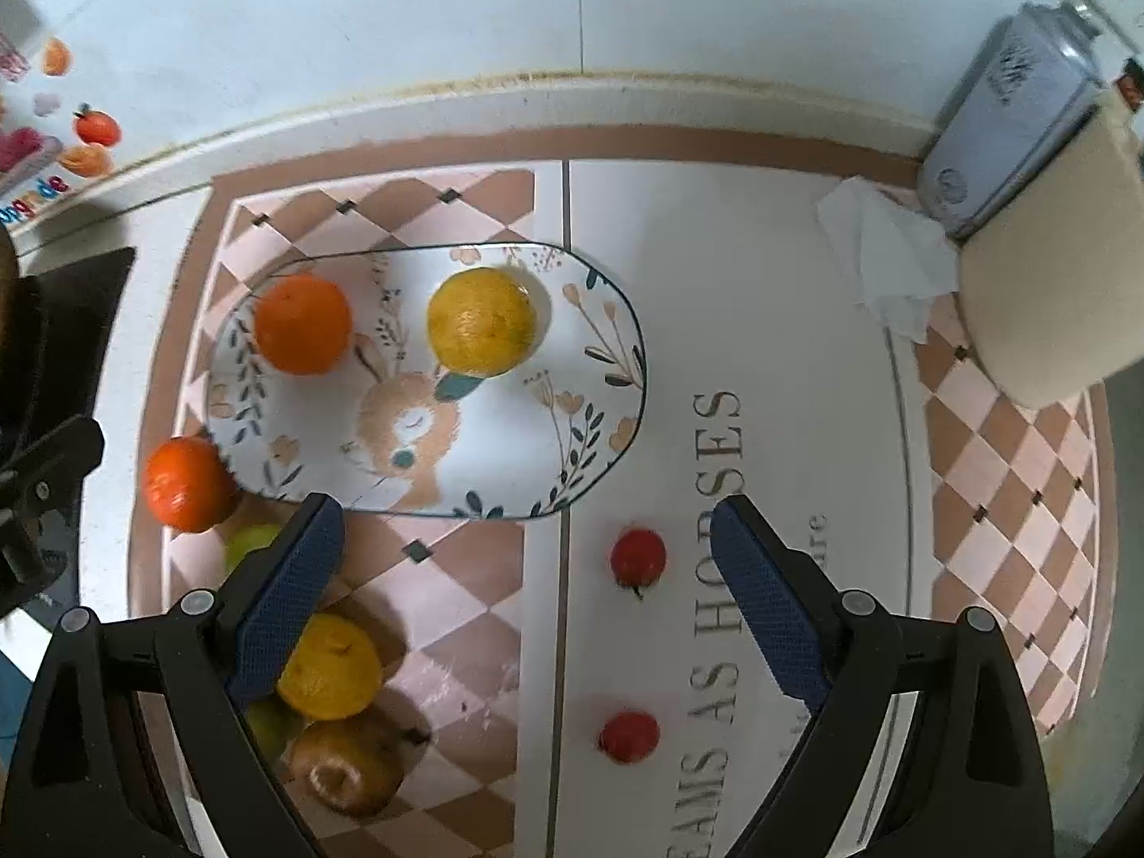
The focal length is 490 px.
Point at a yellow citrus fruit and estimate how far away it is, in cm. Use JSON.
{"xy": [482, 321], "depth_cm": 24.2}
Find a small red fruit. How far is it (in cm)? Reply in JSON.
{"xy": [632, 734], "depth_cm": 19.8}
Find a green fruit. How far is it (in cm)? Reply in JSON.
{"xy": [243, 536], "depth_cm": 23.0}
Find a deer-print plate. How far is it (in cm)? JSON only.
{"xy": [389, 432], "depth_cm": 27.6}
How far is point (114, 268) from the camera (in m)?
0.360
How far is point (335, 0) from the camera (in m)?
0.235
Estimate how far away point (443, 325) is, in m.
0.246
